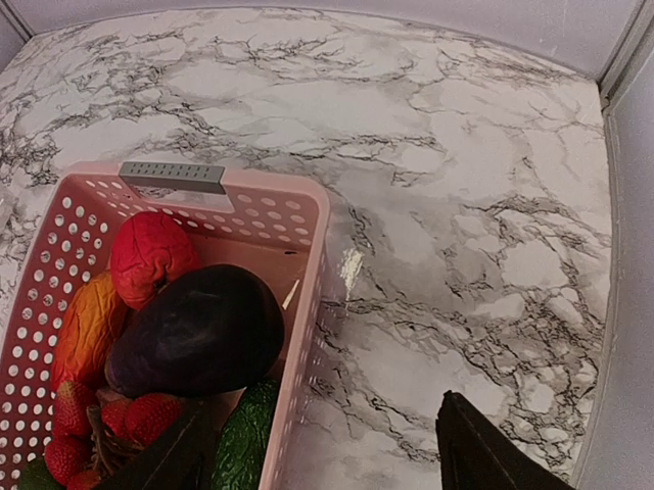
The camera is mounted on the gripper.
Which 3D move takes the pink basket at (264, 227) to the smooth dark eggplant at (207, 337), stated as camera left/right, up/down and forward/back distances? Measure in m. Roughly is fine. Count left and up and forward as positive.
(0.02, -0.06, -0.06)
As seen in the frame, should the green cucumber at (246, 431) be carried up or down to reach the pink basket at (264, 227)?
up
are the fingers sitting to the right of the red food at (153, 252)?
yes
